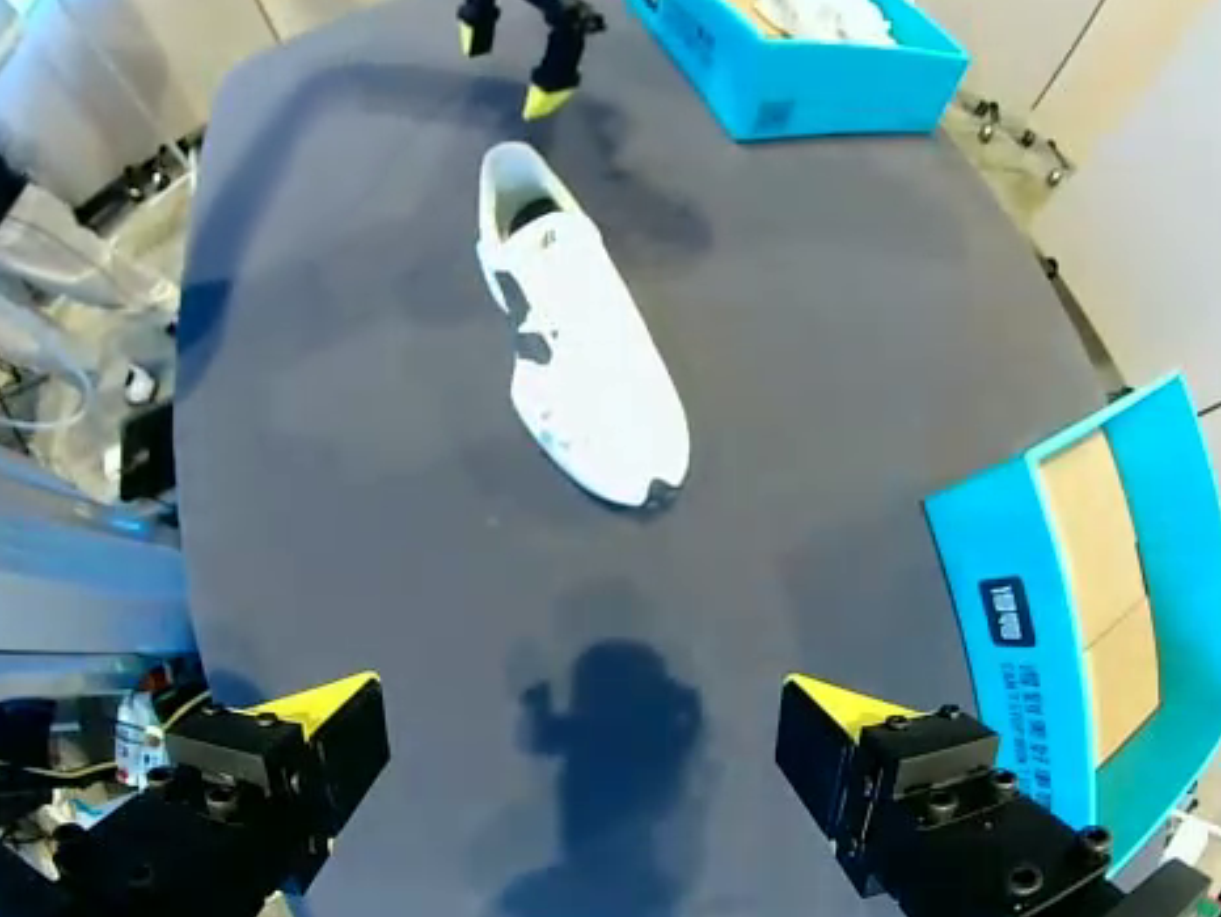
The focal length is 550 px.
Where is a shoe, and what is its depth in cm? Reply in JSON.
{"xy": [588, 349], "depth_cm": 35.7}
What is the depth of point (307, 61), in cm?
58.1
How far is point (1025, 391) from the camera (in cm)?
42.3
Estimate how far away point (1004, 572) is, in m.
0.310
